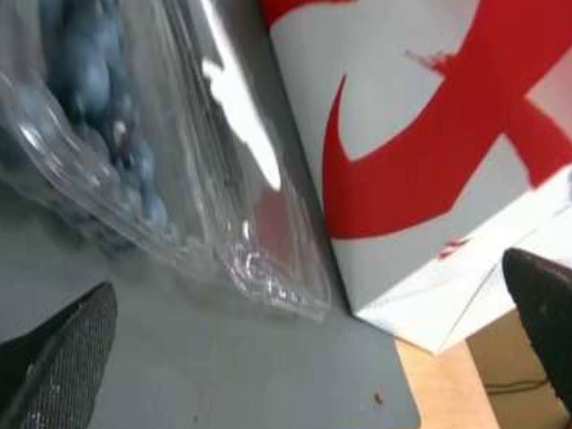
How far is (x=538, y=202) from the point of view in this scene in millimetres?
302

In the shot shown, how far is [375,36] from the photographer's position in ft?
1.19

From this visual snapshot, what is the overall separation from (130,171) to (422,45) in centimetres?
23.3

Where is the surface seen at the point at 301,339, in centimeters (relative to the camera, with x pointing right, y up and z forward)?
(0.9, -5.5, 27.0)

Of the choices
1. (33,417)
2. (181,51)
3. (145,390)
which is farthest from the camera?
(181,51)

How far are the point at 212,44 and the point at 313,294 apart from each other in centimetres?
14.7

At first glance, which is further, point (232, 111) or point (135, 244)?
point (232, 111)

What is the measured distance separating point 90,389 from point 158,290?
86 mm

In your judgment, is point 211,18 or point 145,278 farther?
point 211,18

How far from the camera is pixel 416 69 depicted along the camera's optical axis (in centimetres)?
33.8

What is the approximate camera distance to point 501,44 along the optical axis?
1.006 feet

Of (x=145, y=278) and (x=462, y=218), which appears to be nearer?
(x=145, y=278)

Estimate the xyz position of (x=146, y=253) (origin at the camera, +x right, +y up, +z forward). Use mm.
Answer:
(-58, -13, 193)

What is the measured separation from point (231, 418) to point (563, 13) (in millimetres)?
262

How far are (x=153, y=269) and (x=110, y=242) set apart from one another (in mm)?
21

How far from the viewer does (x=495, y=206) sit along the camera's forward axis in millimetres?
292

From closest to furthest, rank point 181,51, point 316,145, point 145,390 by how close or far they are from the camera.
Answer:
point 145,390 < point 181,51 < point 316,145

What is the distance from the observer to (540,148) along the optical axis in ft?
0.93

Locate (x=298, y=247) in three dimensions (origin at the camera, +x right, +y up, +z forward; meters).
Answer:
(0.009, -0.018, 0.315)

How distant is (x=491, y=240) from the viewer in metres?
0.32

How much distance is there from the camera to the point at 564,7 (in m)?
0.29

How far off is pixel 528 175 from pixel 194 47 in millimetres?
214

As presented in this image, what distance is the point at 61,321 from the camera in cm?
9.7
